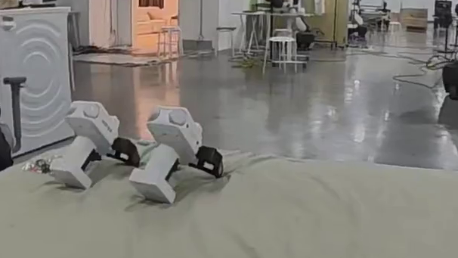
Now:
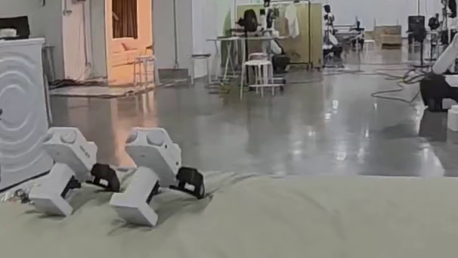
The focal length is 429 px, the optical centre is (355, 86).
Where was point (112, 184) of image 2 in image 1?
[133, 159]
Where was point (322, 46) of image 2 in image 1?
[347, 25]
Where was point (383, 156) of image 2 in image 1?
[401, 141]
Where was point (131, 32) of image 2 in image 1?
[157, 2]
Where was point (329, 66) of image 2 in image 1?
[353, 45]
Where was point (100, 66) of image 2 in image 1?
[125, 34]
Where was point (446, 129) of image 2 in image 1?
out of view
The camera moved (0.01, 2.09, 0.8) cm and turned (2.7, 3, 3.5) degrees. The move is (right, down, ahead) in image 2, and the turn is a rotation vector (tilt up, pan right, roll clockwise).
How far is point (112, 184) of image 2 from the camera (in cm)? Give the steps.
Same point in image 1: (133, 159)
Lens distortion: too large to triangulate
Depth by eye ≈ 88.0 cm
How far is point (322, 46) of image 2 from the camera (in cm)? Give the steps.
Same point in image 1: (347, 25)
Lens distortion: small
Corrected for the turn = (347, 25) rotated by (-2.7, -3, -3.5) degrees = (322, 47)
Disparity in y = 47 − 46 = 1 px, too small to triangulate
Depth by eye ≈ 707.1 cm
